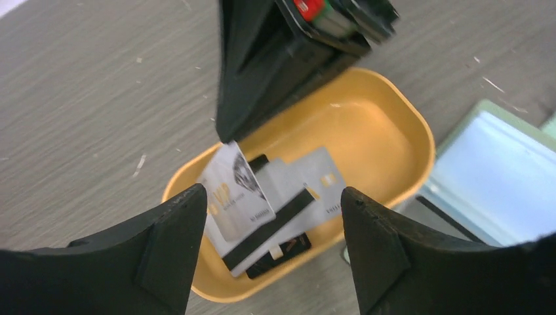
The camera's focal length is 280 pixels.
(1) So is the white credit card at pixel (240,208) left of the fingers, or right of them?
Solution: Confirmed: left.
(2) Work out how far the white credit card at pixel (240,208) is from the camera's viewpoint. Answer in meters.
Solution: Maybe 0.174m.
